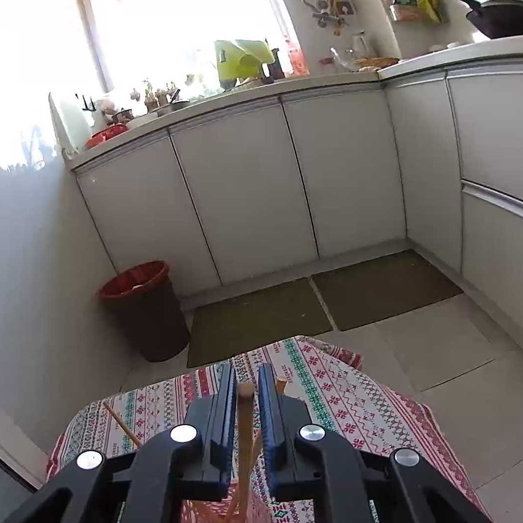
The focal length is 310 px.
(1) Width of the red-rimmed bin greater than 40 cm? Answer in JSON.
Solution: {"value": false}
